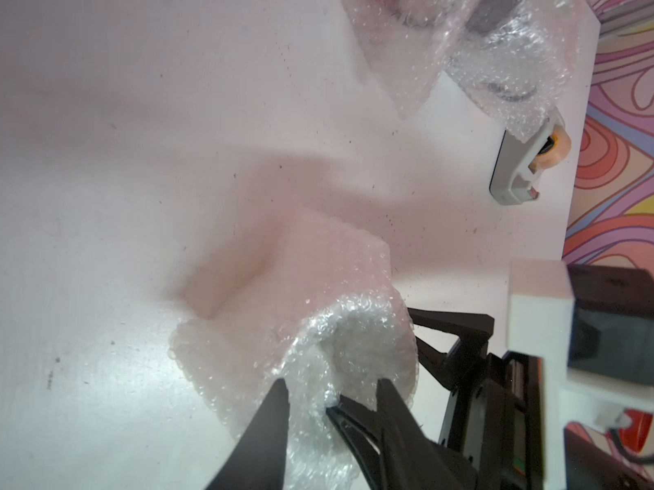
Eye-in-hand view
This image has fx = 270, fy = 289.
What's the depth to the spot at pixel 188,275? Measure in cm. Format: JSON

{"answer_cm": 18.7}

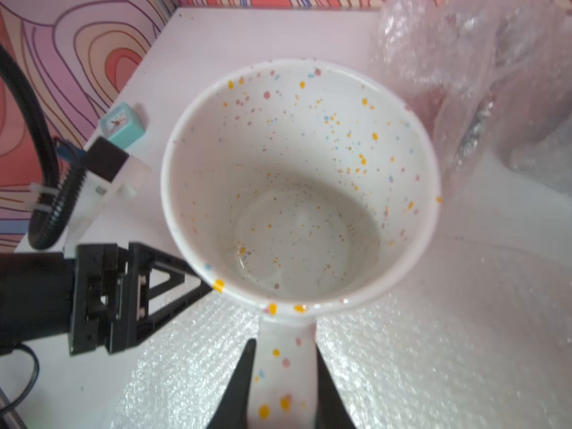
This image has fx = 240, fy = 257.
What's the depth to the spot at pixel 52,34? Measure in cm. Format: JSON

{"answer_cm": 42.8}

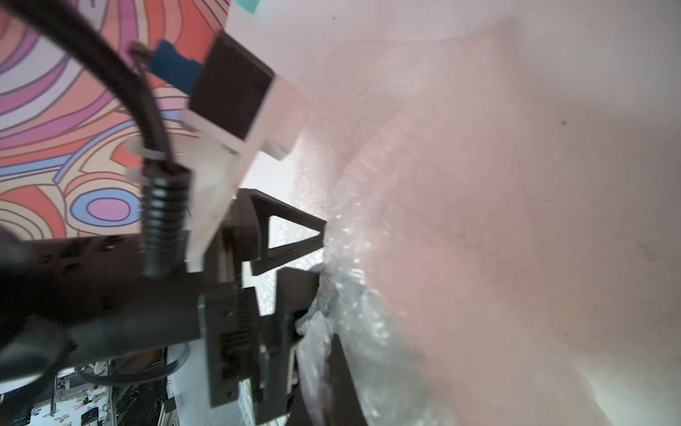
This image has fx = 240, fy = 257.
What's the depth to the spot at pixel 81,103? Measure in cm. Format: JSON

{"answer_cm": 42.2}

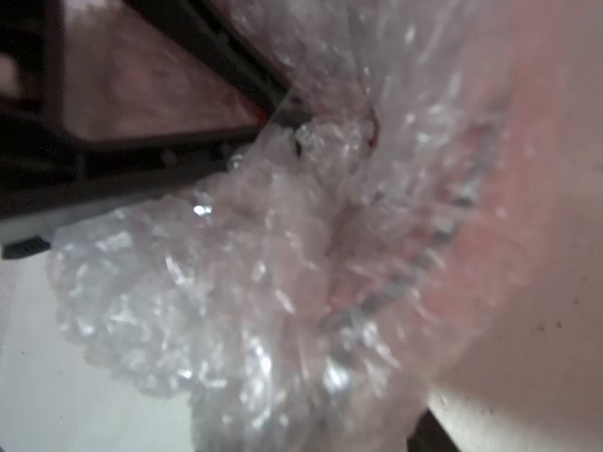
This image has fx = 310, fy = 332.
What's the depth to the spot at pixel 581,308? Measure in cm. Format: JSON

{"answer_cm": 10.4}

